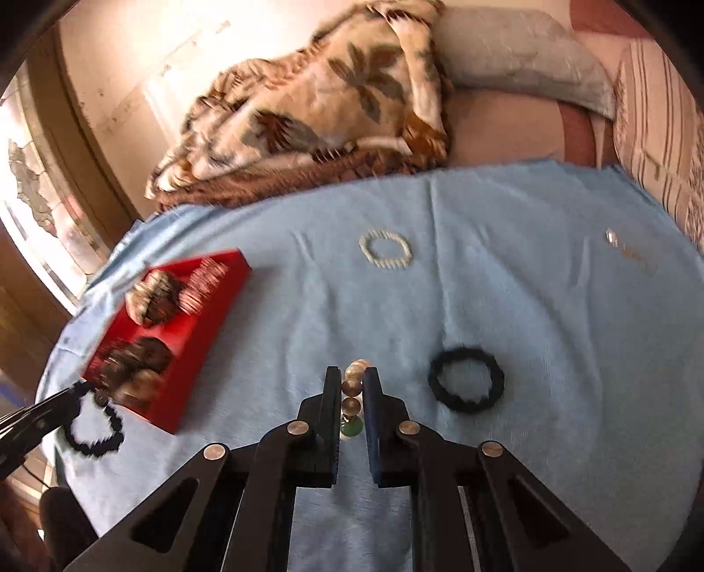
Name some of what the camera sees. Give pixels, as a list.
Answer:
- pearl bracelet [352, 387]
- black hair tie [467, 379]

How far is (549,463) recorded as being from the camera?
11.4cm

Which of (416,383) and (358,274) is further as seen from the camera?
(358,274)

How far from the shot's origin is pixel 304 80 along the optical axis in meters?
0.34

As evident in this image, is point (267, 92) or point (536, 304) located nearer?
point (536, 304)

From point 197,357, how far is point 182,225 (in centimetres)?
44.1

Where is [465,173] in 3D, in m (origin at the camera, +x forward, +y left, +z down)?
(0.387, -0.200, -0.221)

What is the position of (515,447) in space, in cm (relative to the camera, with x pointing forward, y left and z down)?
(13.2, -10.9, 9.2)

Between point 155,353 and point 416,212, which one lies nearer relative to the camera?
point 155,353

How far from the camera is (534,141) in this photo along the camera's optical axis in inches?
13.59

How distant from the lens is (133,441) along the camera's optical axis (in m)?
0.20

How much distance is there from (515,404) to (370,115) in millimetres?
452

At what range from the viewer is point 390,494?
13.7cm

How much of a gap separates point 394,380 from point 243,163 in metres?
0.48

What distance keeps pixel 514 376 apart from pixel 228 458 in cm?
18.6

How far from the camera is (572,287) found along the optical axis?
18.9cm

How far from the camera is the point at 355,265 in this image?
0.29m

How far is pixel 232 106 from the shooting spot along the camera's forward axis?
441mm
